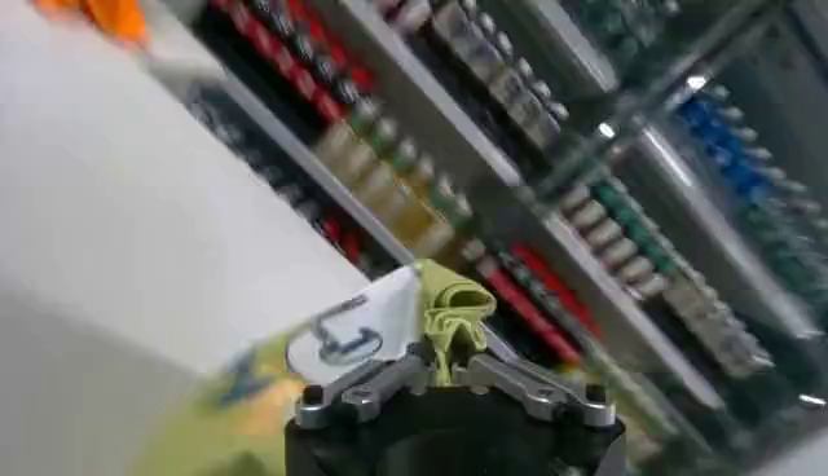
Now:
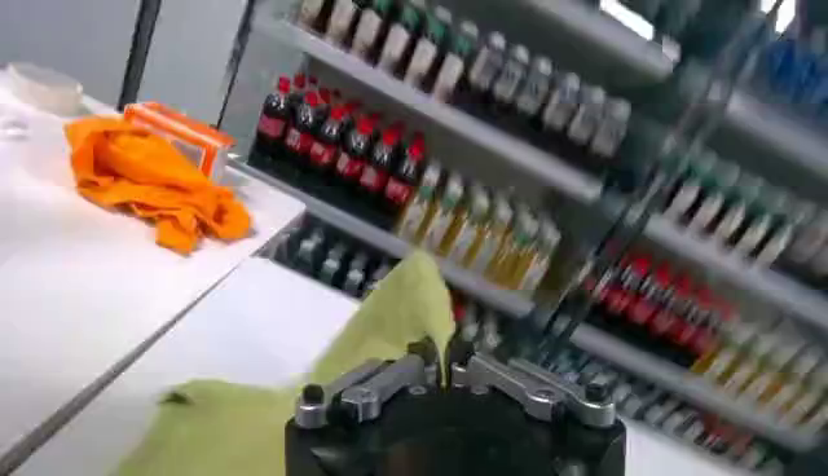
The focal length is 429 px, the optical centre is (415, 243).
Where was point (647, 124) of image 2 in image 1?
[576, 132]
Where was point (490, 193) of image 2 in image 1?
[418, 149]
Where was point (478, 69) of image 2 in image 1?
[444, 22]
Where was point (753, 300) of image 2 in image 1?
[621, 341]
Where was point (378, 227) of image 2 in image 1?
[300, 139]
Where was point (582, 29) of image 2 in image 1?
[549, 22]
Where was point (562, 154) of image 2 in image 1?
[495, 135]
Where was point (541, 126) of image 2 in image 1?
[485, 100]
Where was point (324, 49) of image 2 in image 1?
out of view
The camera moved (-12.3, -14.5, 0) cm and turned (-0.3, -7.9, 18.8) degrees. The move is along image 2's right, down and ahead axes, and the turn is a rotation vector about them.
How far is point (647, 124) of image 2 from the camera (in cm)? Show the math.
Same point in image 1: (576, 132)
Lens distortion: small
With the camera's turn undone = (576, 132) rotated by (0.3, 7.9, -18.8) degrees = (598, 64)
Disparity in y = 64 - 124 = -60 px
Pixels from centre = 64 - 243 = -179 px
Depth = (focal length * move down - pixels from centre * move ahead) / disparity = (429 * (-14.5) - (-179) * 0) / (-60) = (-6220.5 - 0) / (-60) = -6220.5 / (-60) = 103.7 cm
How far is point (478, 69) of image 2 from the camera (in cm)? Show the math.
Same point in image 1: (444, 22)
Lens distortion: small
With the camera's turn undone = (444, 22) rotated by (0.3, 7.9, -18.8) degrees = (429, 10)
Disparity in y = 10 - 69 = -59 px
Pixels from centre = 10 - 243 = -233 px
Depth = (focal length * move down - pixels from centre * move ahead) / disparity = (429 * (-14.5) - (-233) * 0) / (-59) = (-6220.5 - 0) / (-59) = -6220.5 / (-59) = 105.4 cm
